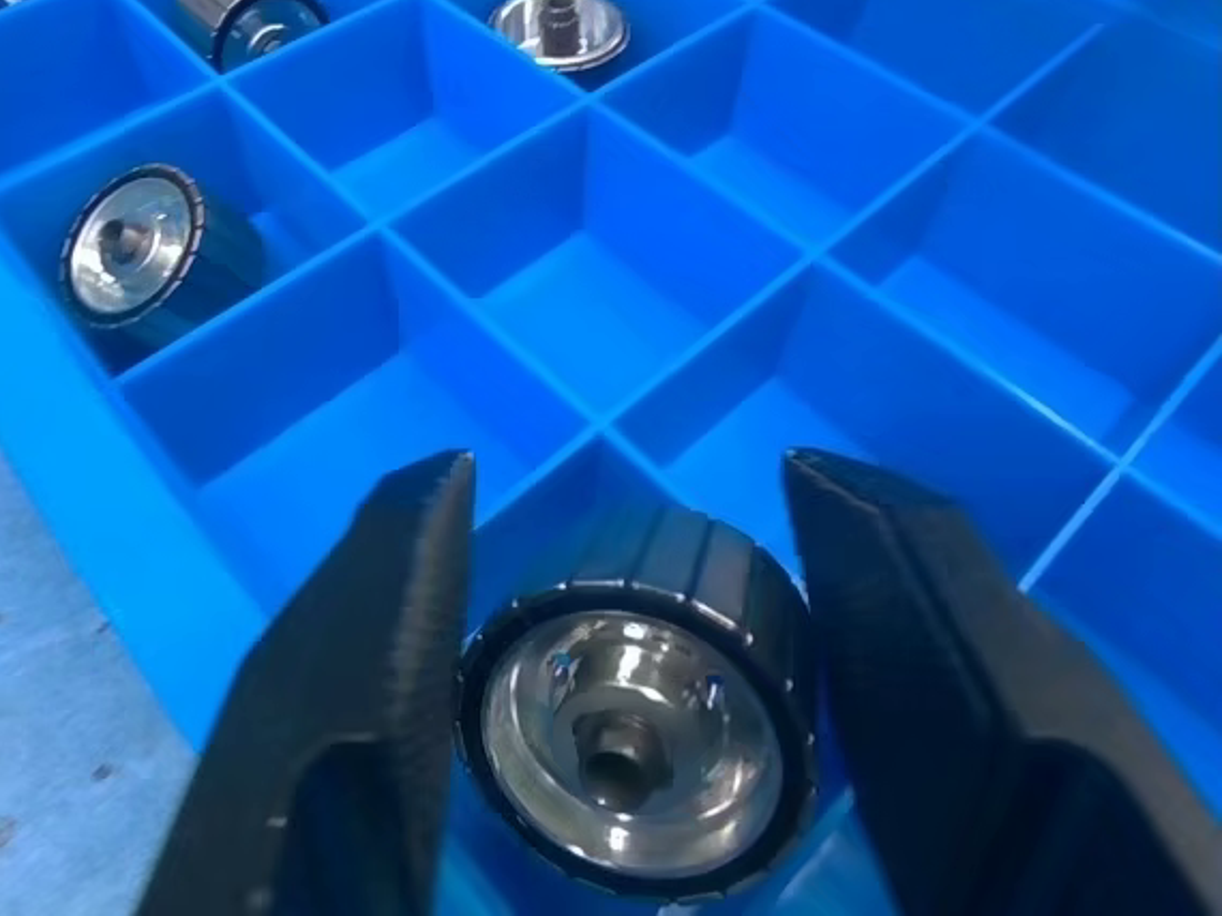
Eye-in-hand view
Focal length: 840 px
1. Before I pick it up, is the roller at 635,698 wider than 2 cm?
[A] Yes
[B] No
[A]
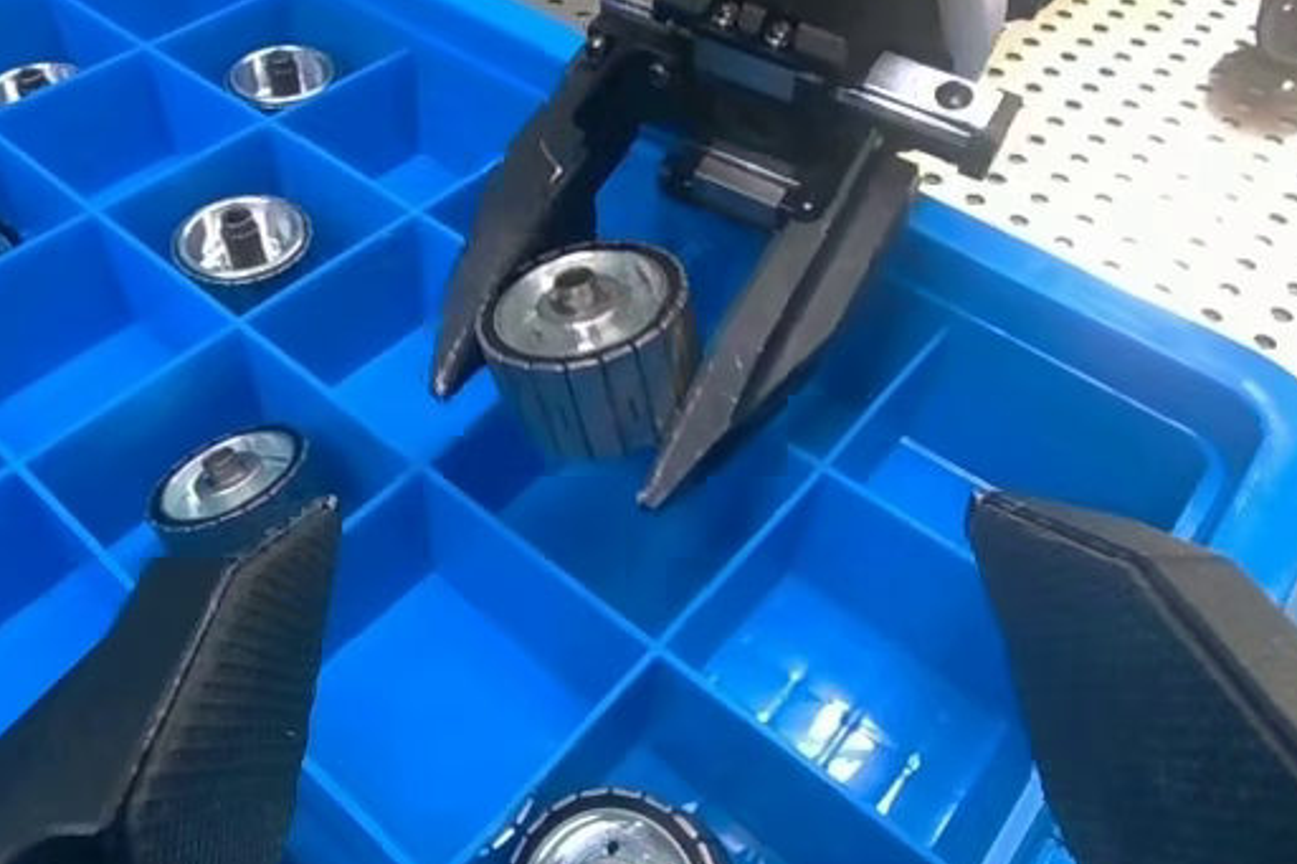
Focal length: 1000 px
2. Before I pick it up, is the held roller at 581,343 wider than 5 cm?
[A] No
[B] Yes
[A]
